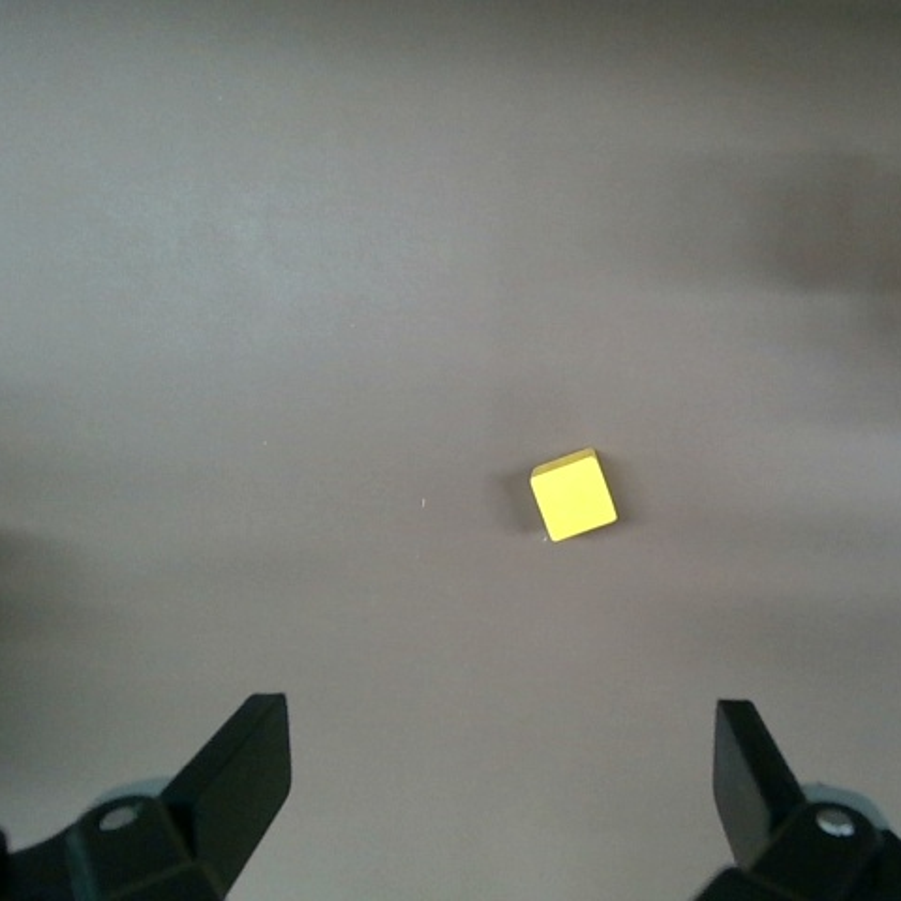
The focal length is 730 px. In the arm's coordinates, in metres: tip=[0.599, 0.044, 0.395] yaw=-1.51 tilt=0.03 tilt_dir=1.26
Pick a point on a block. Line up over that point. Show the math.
Block: at (571, 496)
Spot straight below the gripper: (551, 487)
Offset right in the picture ≈ 0.015 m
Offset up in the picture ≈ -0.007 m
Picture right, in the arm's axes = (cos(yaw), sin(yaw)) = (cos(-1.51), sin(-1.51)) = (0.061, -0.998)
Picture up, in the arm's axes = (-sin(yaw), cos(yaw)) = (0.998, 0.061)
Move = offset right * picture right + offset up * picture up = 0.015 * (0.061, -0.998) + (-0.007) * (0.998, 0.061) = (-0.006, -0.015) m
Goal = tip + move = (0.599, 0.044) + (-0.006, -0.015) = (0.593, 0.029) m
Length of the move = sqrt((-0.006)^2 + (-0.015)^2) = 0.016 m
Lined up to begin with (within 0.02 m)? 0.016 < 0.02, so yes
